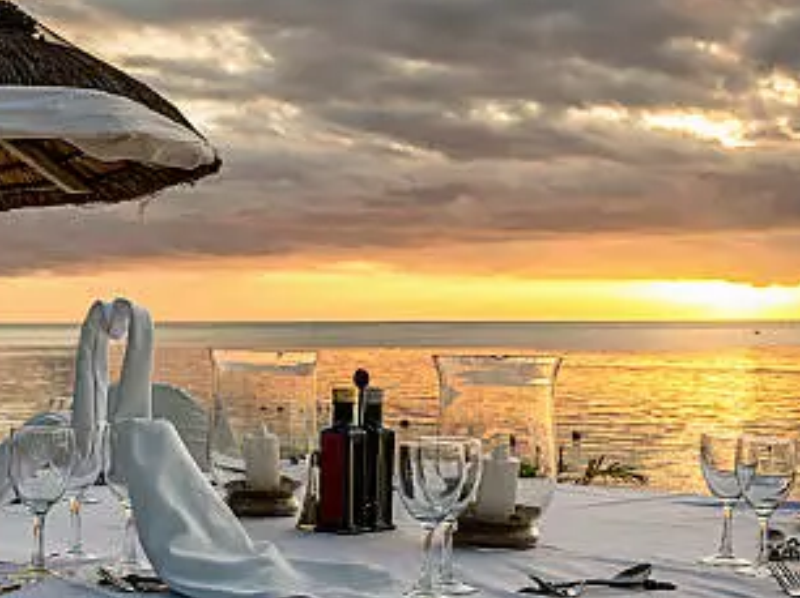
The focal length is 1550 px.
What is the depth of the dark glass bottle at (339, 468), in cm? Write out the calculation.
Endpoints: (344, 388), (338, 533)
True size ≈ 26.6 cm
Apparent size = √((344 − 338)² + (533 − 388)²) = 145 px
Depth = focal length × true size / apparent size = 1550 × 26.6 / 145 = 284.3 cm
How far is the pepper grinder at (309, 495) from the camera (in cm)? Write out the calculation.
Endpoints: (313, 452), (305, 530)
True size ≈ 14.6 cm
Apparent size = √((313 − 305)² + (530 − 452)²) = 78 px
Depth = focal length × true size / apparent size = 1550 × 14.6 / 78 = 290.1 cm
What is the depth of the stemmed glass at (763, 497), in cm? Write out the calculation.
Endpoints: (761, 436), (761, 570)
True size ≈ 21.1 cm
Apparent size = 570 − 436 = 134 px
Depth = focal length × true size / apparent size = 1550 × 21.1 / 134 = 244.1 cm
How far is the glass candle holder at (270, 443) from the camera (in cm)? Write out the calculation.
Endpoints: (262, 350), (262, 516)
True size ≈ 31.4 cm
Apparent size = 516 − 350 = 166 px
Depth = focal length × true size / apparent size = 1550 × 31.4 / 166 = 293.2 cm
